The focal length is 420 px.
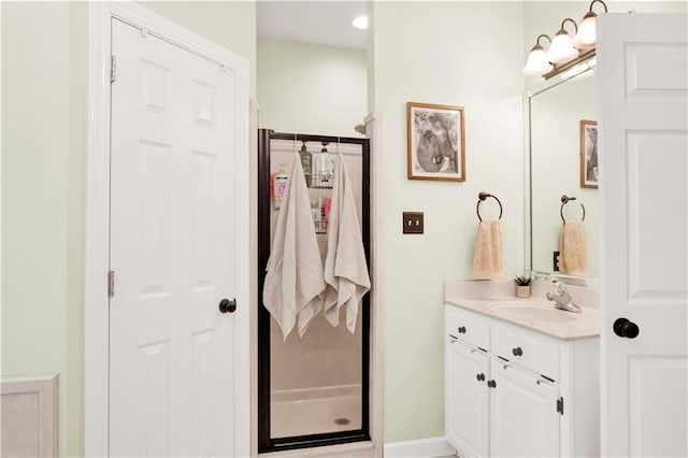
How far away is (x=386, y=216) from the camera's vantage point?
233 centimetres

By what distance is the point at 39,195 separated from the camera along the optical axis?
4.25 ft

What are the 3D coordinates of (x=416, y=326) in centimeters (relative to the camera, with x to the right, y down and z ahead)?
(41, 55, 237)

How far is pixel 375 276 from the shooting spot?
89.7 inches

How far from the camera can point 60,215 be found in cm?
134

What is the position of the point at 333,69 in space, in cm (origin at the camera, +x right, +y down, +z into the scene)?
(-9, -134, 355)

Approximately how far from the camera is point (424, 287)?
7.84 feet

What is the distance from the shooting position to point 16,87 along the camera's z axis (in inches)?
49.8

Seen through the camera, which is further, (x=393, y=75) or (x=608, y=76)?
(x=393, y=75)

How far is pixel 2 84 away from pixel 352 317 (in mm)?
1647

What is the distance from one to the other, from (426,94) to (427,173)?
0.46 meters

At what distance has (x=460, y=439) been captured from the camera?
221 centimetres

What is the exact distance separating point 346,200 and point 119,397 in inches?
51.4

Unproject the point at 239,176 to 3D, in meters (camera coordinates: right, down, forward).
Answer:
(-0.50, -0.25, 2.03)

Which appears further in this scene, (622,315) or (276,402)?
(276,402)

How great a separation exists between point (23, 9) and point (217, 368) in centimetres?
152

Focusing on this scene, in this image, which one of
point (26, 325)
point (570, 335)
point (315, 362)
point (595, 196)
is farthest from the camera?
point (315, 362)

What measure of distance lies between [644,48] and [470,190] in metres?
1.13

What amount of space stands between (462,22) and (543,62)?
527 millimetres

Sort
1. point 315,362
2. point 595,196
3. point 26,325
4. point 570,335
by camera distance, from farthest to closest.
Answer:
point 315,362, point 595,196, point 570,335, point 26,325

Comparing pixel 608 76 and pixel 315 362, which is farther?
pixel 315 362

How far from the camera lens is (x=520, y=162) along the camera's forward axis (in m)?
2.56

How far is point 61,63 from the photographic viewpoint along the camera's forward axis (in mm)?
1343
